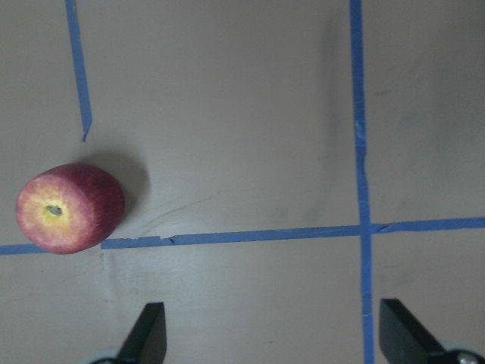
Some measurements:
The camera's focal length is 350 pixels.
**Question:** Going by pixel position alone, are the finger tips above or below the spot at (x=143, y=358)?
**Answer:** above

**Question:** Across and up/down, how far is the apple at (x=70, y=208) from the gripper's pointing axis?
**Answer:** left by 147 mm, up by 25 mm

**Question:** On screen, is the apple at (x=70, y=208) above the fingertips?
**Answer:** yes

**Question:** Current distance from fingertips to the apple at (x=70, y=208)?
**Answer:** 188 mm

